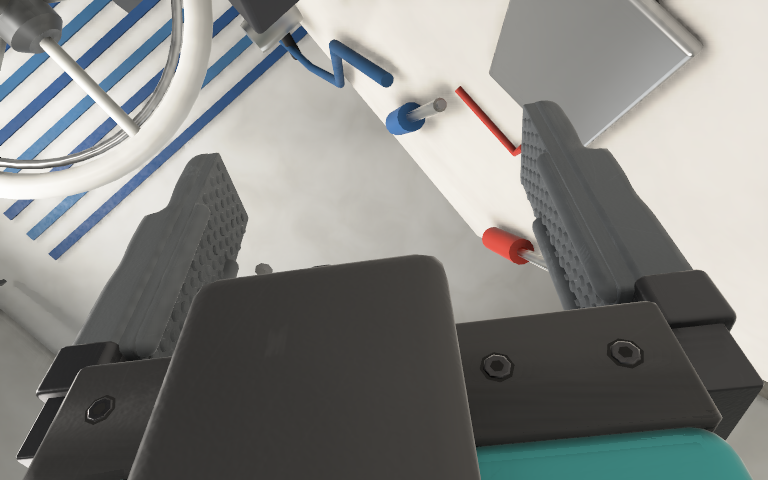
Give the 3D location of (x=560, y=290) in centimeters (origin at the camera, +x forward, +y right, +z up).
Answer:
(11.9, 4.4, -1.3)

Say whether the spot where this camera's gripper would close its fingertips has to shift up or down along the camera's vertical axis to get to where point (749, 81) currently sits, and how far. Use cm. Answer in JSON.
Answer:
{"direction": "up", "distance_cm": 4.3}

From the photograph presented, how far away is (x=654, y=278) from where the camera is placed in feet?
0.279

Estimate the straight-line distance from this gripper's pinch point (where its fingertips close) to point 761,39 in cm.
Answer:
16.1

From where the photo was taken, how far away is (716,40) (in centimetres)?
20.1

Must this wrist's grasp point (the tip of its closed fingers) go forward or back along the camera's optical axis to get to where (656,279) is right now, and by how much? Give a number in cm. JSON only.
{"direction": "back", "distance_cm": 7.1}

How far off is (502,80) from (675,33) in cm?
18.0

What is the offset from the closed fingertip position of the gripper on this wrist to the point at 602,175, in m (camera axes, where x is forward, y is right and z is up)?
(-0.046, 0.054, -0.010)

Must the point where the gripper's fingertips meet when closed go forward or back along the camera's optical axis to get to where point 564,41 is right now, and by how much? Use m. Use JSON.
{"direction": "forward", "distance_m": 0.119}

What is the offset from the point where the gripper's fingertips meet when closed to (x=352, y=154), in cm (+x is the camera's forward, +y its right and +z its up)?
(314.3, -21.5, 56.9)

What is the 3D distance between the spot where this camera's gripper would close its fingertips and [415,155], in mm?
902

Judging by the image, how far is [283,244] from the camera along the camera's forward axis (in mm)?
3343

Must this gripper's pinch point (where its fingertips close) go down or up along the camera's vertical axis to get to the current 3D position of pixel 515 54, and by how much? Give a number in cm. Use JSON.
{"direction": "up", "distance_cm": 10.6}

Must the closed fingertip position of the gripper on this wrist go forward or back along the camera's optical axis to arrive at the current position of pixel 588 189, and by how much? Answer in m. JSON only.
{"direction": "back", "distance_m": 0.048}

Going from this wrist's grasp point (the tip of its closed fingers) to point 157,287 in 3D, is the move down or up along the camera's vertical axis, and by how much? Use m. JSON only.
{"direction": "down", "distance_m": 0.035}

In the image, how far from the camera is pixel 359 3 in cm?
57.2

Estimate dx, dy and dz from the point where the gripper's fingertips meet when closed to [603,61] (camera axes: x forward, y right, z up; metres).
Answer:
(0.103, 0.123, 0.073)

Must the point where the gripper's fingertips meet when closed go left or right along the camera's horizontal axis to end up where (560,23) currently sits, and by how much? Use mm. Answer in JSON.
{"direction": "right", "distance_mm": 102}

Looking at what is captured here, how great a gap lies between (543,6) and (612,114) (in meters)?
0.077

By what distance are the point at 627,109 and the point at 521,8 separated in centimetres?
8.7
